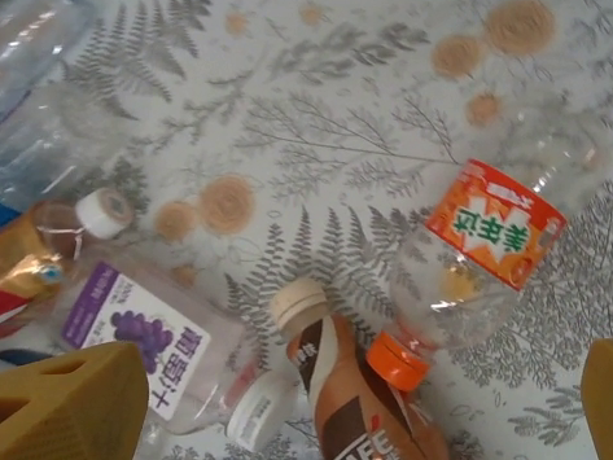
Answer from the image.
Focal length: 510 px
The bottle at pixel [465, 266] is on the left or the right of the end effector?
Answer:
Right
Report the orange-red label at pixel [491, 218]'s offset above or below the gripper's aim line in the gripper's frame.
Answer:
4.5 centimeters down
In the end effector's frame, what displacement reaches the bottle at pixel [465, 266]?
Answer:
4.7 centimeters right, 6.5 centimeters down, 12.2 centimeters forward
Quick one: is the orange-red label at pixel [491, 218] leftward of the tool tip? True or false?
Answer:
False
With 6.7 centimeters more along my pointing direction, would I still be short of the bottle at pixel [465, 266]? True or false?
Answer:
True
